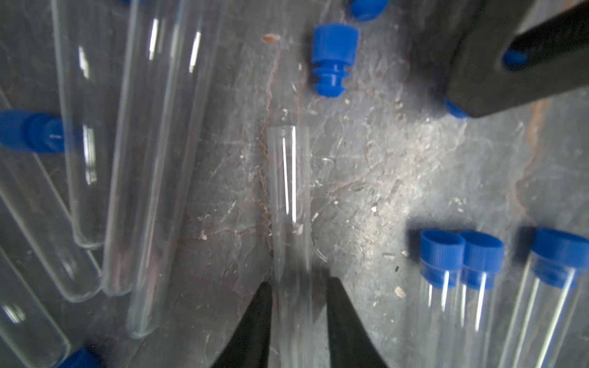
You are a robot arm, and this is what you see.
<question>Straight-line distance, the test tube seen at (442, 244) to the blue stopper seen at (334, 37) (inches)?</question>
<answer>3.2 in</answer>
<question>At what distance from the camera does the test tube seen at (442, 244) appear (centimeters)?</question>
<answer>8.0 cm</answer>
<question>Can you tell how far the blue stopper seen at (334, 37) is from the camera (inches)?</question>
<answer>2.7 in</answer>
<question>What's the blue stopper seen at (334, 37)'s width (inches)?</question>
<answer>0.6 in</answer>
